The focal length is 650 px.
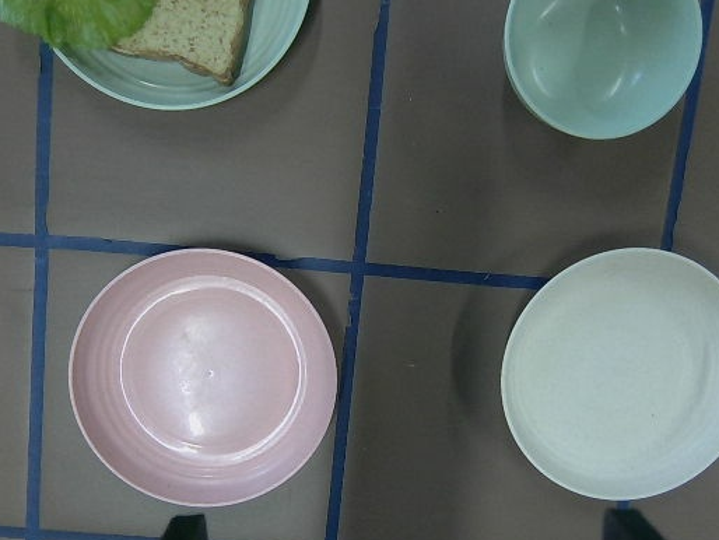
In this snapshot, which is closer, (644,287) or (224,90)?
(224,90)

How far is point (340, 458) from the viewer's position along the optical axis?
525 mm

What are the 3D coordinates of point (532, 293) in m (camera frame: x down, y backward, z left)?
(0.019, -0.518, -0.137)

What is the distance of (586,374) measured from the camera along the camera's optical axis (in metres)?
0.521

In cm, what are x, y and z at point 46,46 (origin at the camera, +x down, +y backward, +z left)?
(-16.4, -47.9, 22.9)

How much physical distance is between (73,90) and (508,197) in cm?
33.8

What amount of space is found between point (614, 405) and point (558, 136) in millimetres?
220

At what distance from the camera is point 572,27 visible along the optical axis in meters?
0.489

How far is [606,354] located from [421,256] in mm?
168

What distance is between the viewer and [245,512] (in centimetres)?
52.6

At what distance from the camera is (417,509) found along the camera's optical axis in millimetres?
533

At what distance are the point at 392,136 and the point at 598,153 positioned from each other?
161 mm

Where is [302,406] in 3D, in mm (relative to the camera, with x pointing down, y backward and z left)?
(109, -513, 45)

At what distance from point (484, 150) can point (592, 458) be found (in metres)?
0.264

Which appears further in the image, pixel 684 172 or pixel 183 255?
pixel 684 172

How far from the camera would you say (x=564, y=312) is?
51.2 centimetres

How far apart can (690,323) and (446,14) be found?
1.005 feet

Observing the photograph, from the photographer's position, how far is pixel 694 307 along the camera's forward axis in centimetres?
51.1

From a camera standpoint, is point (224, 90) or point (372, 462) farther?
point (372, 462)

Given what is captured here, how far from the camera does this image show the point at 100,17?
1.467 feet

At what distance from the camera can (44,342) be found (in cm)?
50.2
